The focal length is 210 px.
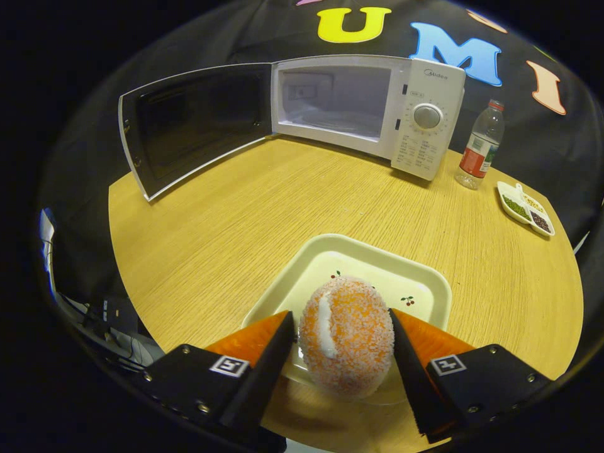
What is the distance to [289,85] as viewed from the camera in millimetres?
353

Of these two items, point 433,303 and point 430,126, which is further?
point 430,126

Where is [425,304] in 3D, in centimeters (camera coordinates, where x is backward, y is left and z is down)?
(-14.6, -11.0, 8.3)

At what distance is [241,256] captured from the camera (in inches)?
8.16

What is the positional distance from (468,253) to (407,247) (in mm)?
88

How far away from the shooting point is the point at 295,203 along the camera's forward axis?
0.27 m

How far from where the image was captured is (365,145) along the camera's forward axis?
0.34m

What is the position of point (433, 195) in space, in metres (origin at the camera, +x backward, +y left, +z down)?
(-0.274, -0.212, -0.059)

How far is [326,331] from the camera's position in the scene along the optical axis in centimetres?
9.4

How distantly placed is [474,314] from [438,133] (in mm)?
276

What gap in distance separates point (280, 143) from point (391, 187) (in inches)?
11.20

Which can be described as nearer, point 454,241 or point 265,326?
point 265,326

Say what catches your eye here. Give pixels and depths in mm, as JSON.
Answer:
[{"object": "cream tray", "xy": [420, 280], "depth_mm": 163}, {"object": "wooden table", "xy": [219, 226], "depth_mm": 242}, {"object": "sugar-coated pastry", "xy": [346, 336], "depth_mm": 90}, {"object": "microwave", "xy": [433, 116], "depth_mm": 198}]

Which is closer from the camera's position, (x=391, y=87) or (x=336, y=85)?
(x=391, y=87)

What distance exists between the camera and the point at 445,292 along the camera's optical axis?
0.14 metres

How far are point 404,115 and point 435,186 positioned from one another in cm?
15.5

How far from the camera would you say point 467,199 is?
0.27 meters

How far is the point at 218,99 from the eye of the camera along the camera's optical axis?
0.935 feet
